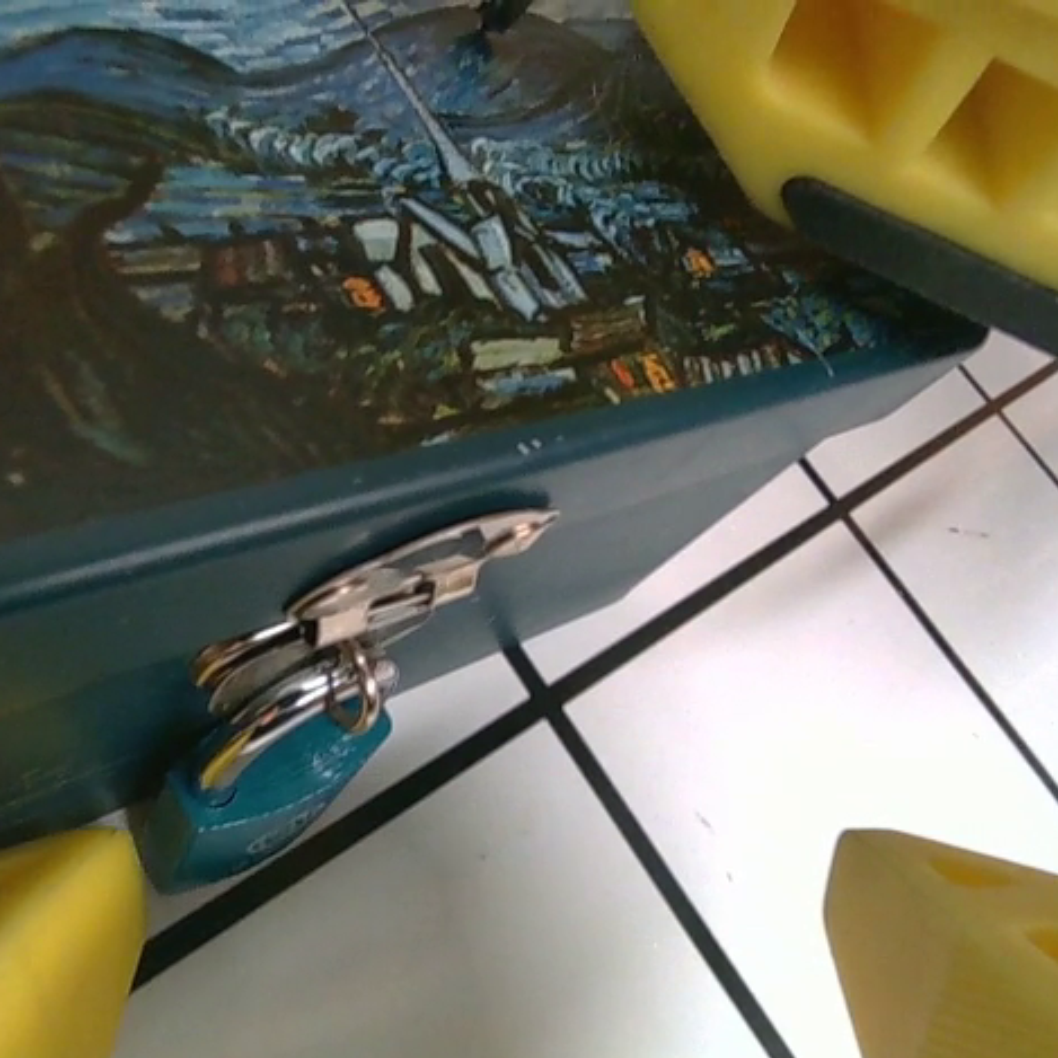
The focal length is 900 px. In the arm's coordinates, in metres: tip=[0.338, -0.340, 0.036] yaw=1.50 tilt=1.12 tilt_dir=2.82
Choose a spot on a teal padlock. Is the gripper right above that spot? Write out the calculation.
Teal padlock: pixel (269, 790)
Spot straight below the gripper: (388, 920)
Gap right in the picture ≈ -0.022 m
Gap up in the picture ≈ 0.005 m
Picture right, in the arm's axes = (cos(yaw), sin(yaw)) = (cos(1.50), sin(1.50)) = (0.071, 0.997)
Picture up, in the arm's axes = (-sin(yaw), cos(yaw)) = (-0.997, 0.071)
Move = gap right × picture right + gap up × picture up = -0.022 × (0.071, 0.997) + 0.005 × (-0.997, 0.071) = (-0.007, -0.022) m
New position = tip + move = (0.338, -0.340) + (-0.007, -0.022) = (0.331, -0.362) m
Length of the move = √((-0.007)² + (-0.022)²) = 0.023 m
Lined up (within 0.02 m)? 0.023 ≥ 0.02, so no
